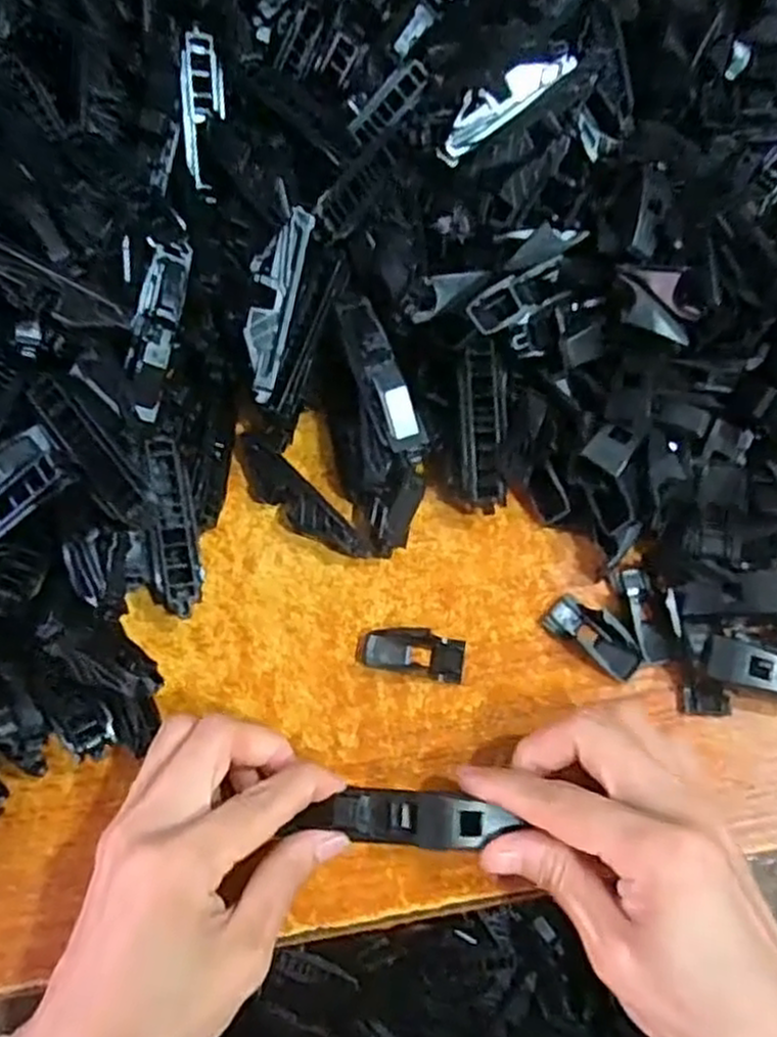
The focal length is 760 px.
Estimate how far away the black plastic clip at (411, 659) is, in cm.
31.8
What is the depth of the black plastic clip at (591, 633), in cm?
31.7
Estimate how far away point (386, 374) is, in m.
0.321
